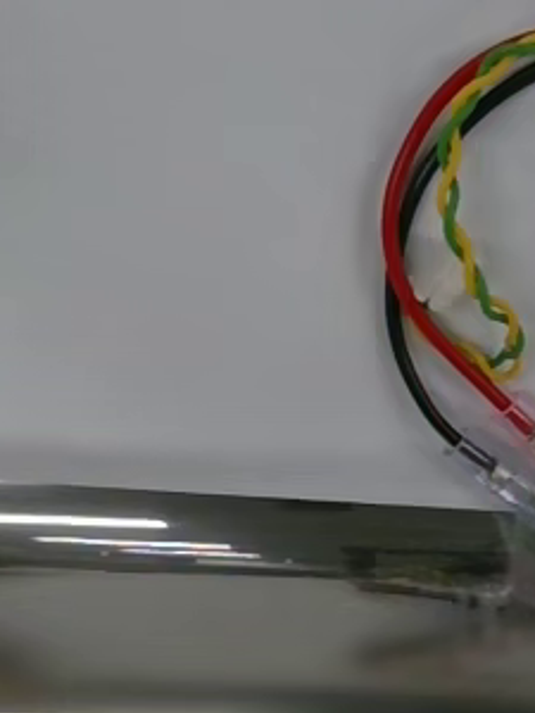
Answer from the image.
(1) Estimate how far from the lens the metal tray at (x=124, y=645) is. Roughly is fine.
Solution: About 12 centimetres.
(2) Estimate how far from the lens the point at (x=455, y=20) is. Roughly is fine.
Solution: About 11 centimetres.
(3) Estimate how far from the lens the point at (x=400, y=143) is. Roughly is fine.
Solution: About 11 centimetres.
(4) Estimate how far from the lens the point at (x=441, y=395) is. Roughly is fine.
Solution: About 12 centimetres.
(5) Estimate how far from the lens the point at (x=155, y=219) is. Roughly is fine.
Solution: About 12 centimetres.
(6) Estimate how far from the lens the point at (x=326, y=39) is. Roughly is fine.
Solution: About 11 centimetres.
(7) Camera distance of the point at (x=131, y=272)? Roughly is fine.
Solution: About 12 centimetres.
